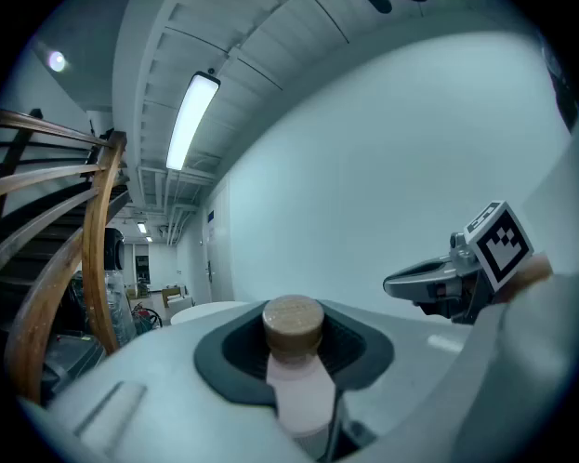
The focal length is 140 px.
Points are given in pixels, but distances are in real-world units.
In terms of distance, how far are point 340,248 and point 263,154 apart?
2.974 feet

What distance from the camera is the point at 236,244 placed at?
1.24 meters

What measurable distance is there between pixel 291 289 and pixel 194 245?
249.0 centimetres

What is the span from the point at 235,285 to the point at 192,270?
82.00 inches

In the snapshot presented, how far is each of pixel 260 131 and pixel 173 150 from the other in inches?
33.18

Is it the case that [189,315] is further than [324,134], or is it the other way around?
[189,315]

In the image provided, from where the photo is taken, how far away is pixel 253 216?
42.22 inches

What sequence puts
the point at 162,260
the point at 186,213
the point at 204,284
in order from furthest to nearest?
the point at 162,260
the point at 186,213
the point at 204,284

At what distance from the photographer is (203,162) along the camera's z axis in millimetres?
1642

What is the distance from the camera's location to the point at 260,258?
39.23 inches

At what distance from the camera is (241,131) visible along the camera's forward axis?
4.311 ft

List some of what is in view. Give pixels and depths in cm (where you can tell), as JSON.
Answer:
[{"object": "long strip light", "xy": [190, 117], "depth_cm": 74.3}, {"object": "flat round cap", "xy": [293, 322]}, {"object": "bottle", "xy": [302, 390]}]

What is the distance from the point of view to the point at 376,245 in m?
0.51

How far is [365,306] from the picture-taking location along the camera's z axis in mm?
517

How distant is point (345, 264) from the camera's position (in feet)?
1.95

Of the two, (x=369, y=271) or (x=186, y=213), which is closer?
(x=369, y=271)

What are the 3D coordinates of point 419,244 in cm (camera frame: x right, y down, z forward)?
(47.0, 4.8, 39.7)

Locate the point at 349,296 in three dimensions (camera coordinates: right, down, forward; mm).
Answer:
(272, 291, 569)
